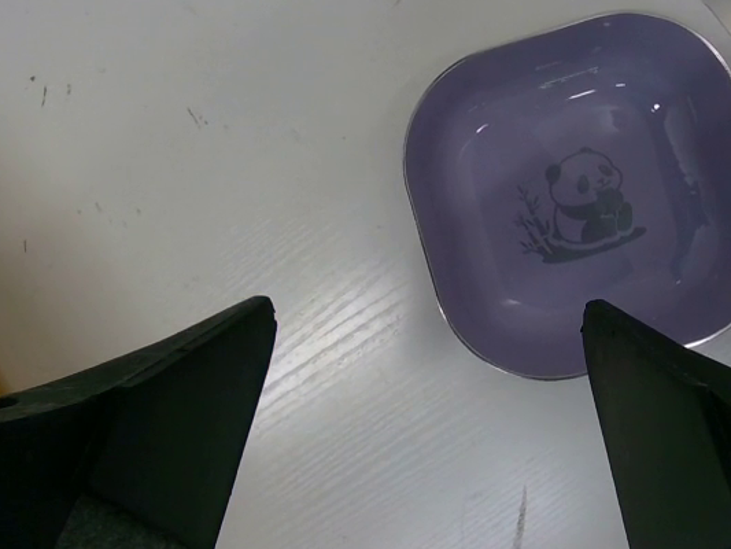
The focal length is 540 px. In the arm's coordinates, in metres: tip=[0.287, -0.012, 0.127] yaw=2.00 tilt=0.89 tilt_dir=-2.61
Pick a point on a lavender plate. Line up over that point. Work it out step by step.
Lavender plate: pixel (586, 191)
Going straight down, the gripper lands at: (463, 288)
Offset right in the image ≈ 0.057 m
Offset up in the image ≈ 0.045 m
Image right, in the arm's axes = (cos(yaw), sin(yaw)) = (cos(2.00), sin(2.00)) = (-0.416, 0.909)
Image up, in the arm's axes = (-sin(yaw), cos(yaw)) = (-0.909, -0.416)
Move = offset right · image right + offset up · image up = 0.057 · (-0.416, 0.909) + 0.045 · (-0.909, -0.416) = (-0.065, 0.033) m
Goal = tip + move = (0.287, -0.012) + (-0.065, 0.033) = (0.222, 0.021) m
Distance to move = √((-0.065)² + 0.033²) = 0.073 m
Lined up before moving (within 0.02 m)? 0.073 ≥ 0.02, so no
